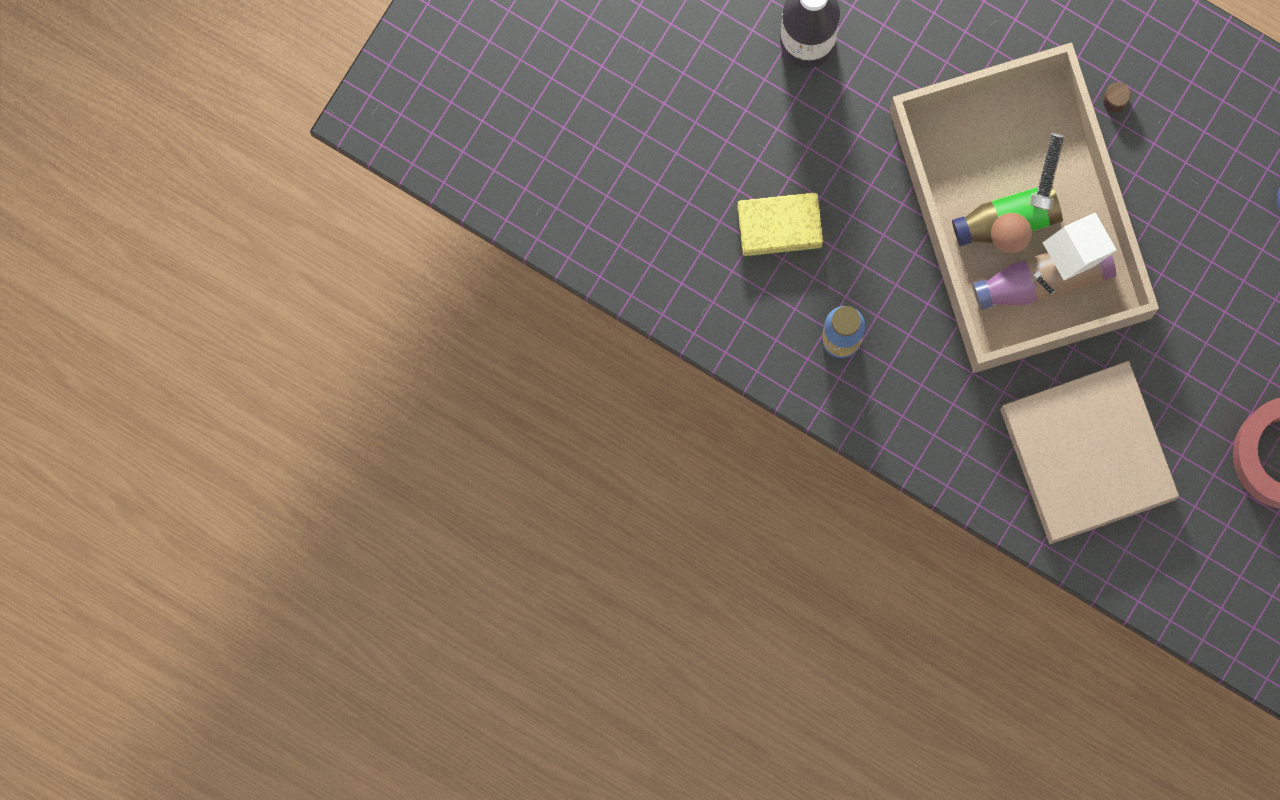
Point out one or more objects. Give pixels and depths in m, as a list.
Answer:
- box (1089, 452): 4.475 m
- bottle (843, 332): 4.400 m

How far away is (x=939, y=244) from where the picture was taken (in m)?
4.477

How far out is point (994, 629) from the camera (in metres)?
5.109

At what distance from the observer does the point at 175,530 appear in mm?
5135

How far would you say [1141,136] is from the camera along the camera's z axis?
14.961ft

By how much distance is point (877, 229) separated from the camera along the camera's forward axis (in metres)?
4.550

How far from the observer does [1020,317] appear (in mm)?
4533

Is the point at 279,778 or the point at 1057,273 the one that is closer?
the point at 1057,273

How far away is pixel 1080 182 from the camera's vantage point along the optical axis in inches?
179.18

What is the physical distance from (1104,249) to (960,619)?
2.604 feet

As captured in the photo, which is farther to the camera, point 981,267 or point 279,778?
point 279,778

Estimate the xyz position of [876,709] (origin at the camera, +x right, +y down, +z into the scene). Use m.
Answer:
(0.286, 0.374, 5.098)

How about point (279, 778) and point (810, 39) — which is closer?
point (810, 39)

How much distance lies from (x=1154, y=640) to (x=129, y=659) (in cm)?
132.4

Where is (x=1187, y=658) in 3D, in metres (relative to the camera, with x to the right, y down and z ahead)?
(0.582, 0.275, 4.487)

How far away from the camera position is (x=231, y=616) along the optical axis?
16.801 ft

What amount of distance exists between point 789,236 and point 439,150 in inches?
15.43

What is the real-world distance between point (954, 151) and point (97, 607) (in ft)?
4.134
